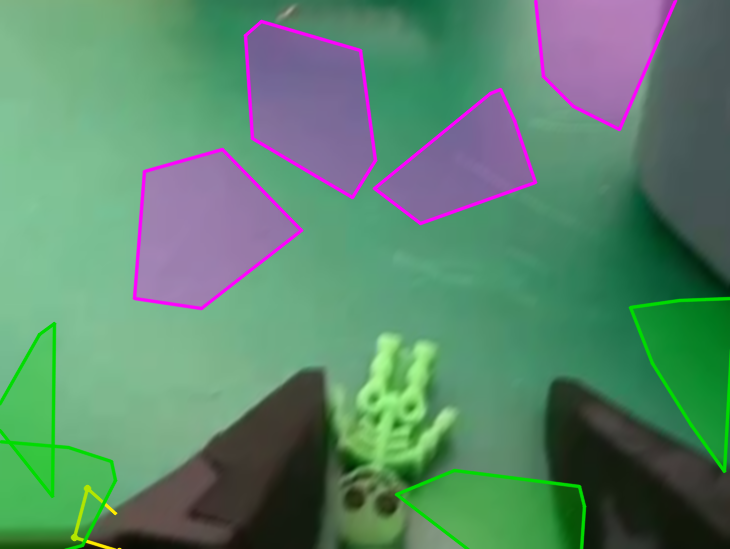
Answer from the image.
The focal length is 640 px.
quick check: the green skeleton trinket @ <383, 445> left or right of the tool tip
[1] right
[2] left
[2] left

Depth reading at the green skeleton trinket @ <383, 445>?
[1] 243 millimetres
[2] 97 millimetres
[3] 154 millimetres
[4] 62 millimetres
[2] 97 millimetres

